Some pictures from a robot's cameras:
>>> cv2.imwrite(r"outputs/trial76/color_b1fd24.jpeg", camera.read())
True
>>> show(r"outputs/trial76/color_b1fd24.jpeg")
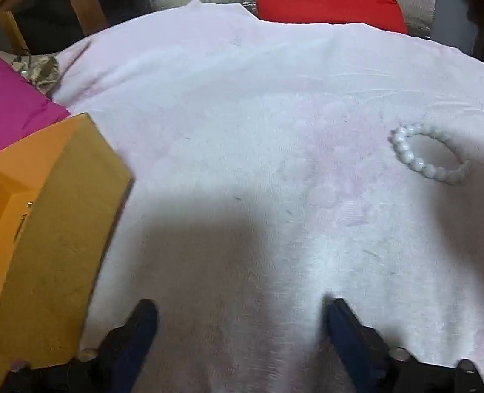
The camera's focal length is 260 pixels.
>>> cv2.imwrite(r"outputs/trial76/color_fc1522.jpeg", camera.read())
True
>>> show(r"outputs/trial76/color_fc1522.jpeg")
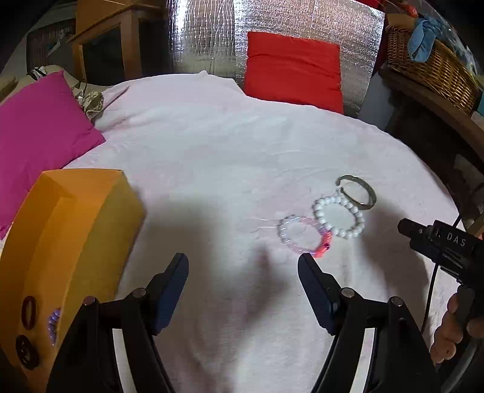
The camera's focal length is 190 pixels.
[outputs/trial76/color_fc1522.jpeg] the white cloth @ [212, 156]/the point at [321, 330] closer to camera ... the point at [321, 330]
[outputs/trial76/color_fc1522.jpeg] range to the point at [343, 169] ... 26.3 centimetres
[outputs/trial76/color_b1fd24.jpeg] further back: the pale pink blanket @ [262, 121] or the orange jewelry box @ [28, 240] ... the pale pink blanket
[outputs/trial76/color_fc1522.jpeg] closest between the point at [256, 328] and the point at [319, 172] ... the point at [256, 328]
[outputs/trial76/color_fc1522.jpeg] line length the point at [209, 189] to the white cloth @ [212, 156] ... 6.9 centimetres
